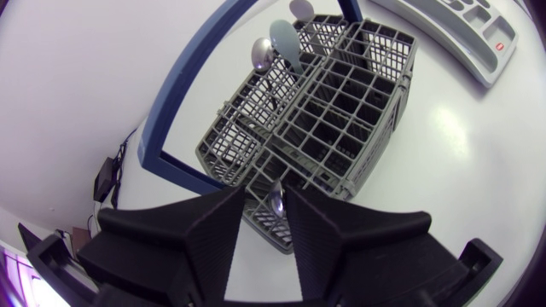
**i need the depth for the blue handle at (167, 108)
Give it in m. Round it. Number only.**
0.09

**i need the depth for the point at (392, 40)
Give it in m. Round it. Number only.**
0.13

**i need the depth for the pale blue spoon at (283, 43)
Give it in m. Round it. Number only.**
0.16

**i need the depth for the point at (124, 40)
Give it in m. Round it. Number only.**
0.40

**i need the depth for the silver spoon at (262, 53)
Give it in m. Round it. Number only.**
0.19

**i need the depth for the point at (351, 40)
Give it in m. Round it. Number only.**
0.15

